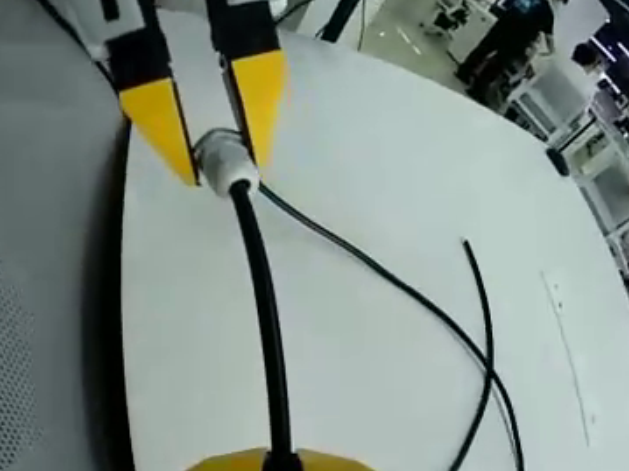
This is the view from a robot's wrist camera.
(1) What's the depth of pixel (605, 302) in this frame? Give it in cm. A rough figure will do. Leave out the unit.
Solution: 62
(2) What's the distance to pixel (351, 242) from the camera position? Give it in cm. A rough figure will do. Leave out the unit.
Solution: 34
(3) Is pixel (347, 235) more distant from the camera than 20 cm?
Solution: Yes
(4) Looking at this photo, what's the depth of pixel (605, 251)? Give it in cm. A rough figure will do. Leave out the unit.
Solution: 80
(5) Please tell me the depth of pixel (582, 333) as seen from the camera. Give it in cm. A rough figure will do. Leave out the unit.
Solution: 49
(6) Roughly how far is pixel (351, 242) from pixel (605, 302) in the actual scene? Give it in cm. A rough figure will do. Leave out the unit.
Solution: 68
